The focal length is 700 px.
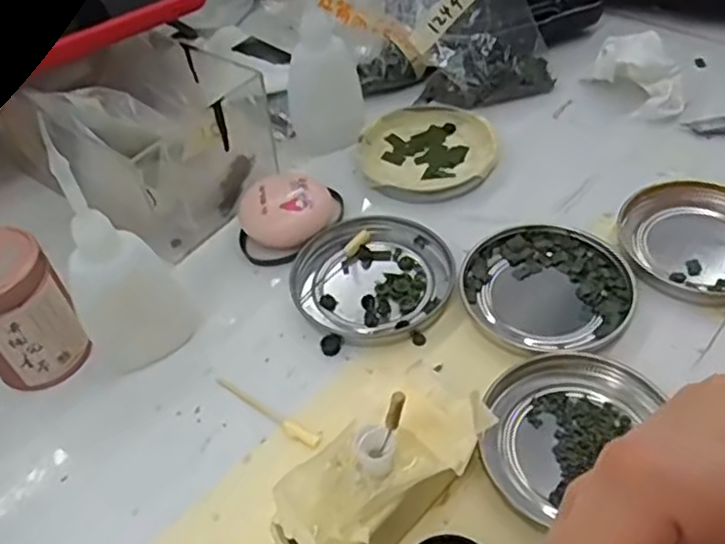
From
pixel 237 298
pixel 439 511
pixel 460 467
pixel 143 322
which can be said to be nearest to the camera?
pixel 460 467

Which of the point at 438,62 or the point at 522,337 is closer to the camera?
the point at 522,337

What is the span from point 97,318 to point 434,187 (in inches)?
7.60

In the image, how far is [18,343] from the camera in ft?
0.98

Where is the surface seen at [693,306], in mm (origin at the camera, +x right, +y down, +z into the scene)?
(153, 16, 322)

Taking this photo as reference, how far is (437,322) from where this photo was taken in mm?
330

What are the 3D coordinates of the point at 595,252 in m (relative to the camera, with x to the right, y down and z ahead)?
(0.116, -0.010, 0.345)

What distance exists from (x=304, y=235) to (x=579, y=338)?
0.477 ft

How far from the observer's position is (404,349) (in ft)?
1.05

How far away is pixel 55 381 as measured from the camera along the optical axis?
1.057 ft

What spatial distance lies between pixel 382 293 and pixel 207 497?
0.12m

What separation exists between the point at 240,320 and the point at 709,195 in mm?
250

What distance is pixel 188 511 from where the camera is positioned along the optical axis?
0.28 meters

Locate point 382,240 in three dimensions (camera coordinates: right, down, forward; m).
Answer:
(0.010, -0.017, 0.368)

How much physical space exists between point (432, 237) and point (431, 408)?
12.0cm

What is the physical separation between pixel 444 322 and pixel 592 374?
0.07 metres

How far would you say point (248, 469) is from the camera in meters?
0.29

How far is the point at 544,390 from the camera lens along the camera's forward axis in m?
0.30

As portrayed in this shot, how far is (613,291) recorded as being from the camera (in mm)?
331

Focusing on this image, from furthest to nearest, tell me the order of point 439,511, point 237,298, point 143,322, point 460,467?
point 237,298 → point 143,322 → point 439,511 → point 460,467

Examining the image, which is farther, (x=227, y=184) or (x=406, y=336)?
(x=227, y=184)

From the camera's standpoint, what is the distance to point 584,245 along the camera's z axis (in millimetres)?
347

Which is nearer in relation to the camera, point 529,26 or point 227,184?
point 227,184
